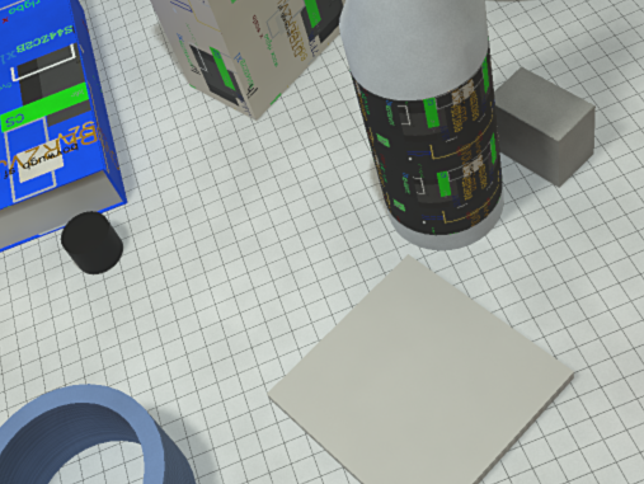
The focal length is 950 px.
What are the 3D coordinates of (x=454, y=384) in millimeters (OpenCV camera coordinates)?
(62, 67, 456)

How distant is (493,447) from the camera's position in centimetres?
43.5

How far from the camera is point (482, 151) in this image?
0.452 meters

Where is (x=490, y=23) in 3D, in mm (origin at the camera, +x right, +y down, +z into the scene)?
(104, -135, 588)

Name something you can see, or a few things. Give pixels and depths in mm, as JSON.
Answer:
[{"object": "block", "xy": [544, 126], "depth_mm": 486}, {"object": "cap", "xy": [92, 243], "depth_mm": 529}]

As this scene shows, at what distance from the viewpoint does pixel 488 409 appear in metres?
0.446

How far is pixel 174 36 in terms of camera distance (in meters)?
0.568

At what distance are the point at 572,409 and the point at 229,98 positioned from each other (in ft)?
0.908

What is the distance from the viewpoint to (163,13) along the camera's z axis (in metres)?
0.553

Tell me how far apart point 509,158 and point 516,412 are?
0.152 metres

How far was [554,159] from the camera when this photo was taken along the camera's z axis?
0.495 metres

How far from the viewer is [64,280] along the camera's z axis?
54.8 centimetres

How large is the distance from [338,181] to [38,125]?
188mm

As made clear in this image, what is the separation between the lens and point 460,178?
457 millimetres
